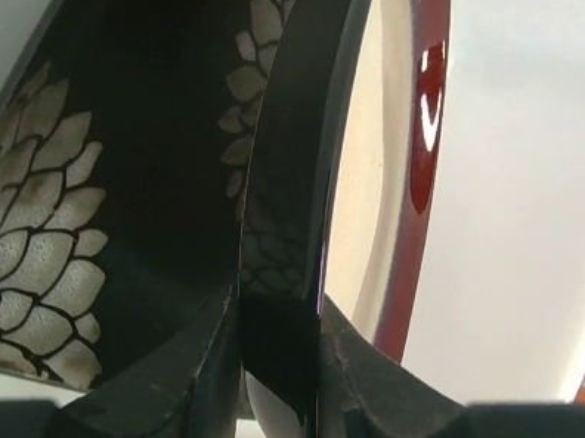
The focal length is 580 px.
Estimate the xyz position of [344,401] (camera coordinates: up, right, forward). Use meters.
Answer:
(-0.026, 0.007, 0.081)

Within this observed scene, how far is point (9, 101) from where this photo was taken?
132 millimetres

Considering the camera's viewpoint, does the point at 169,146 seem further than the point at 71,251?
Yes

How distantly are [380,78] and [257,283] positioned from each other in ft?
0.425

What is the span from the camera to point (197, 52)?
191mm

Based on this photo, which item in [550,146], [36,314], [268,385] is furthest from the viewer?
[550,146]

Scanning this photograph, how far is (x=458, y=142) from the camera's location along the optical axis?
34.3cm

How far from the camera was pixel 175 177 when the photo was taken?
0.201 metres

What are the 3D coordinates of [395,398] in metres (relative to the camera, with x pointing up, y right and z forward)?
(-0.024, 0.014, 0.078)

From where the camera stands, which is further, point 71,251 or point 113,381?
point 71,251

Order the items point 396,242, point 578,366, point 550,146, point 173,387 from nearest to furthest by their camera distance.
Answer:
point 173,387
point 396,242
point 578,366
point 550,146

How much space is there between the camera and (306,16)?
0.124 metres

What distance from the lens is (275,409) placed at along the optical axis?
0.121m

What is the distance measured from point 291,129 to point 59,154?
0.260ft

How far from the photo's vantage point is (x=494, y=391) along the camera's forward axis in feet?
1.013

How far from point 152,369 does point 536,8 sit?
10.74 inches

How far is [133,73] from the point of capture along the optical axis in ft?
0.568

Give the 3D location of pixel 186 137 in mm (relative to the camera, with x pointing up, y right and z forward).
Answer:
(28, -36, 200)

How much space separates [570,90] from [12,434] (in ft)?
1.120

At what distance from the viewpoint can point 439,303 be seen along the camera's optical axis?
12.96 inches

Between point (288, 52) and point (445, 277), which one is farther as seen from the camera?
point (445, 277)

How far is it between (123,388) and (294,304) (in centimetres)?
4.0

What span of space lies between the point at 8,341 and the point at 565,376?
26.7 cm
